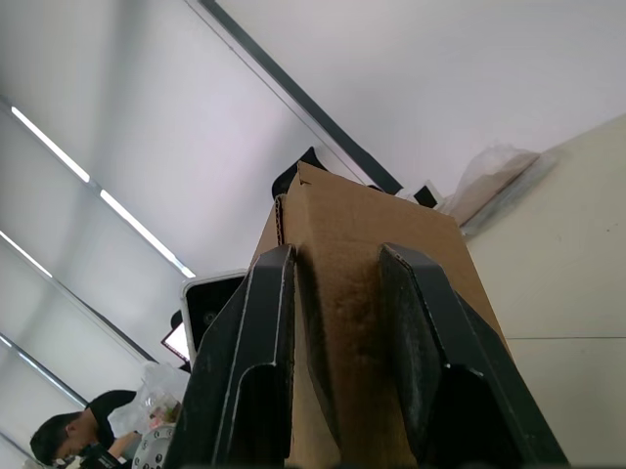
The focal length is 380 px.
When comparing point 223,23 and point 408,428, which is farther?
point 223,23

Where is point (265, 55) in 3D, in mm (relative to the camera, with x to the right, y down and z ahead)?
(-141, -531, 1138)

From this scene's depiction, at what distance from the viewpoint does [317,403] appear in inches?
3.24

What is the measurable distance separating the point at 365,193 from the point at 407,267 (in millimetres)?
47

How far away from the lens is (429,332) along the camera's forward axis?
63mm

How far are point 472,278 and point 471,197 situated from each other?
0.531 meters

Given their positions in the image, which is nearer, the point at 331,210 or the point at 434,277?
the point at 434,277

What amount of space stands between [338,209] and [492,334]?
0.183ft

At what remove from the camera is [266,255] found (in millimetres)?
88

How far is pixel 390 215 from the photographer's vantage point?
0.407ft

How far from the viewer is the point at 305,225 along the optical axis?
0.336ft

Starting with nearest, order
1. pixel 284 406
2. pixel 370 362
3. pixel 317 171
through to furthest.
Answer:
pixel 284 406 → pixel 370 362 → pixel 317 171

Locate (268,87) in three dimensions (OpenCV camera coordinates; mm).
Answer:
(-141, -462, 1212)

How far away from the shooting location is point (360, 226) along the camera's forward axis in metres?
0.110

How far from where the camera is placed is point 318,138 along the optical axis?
1.226 m

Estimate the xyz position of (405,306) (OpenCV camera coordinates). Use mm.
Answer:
(19, 15, 77)

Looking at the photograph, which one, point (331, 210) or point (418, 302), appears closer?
point (418, 302)

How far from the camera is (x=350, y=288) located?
9.3cm

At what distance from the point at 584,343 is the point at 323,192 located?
29.9cm

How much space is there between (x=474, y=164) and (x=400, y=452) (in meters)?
0.692

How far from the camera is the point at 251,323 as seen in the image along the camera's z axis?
0.065 metres

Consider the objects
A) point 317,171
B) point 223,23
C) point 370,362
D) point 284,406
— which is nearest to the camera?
point 284,406

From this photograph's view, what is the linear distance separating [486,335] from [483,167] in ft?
2.228
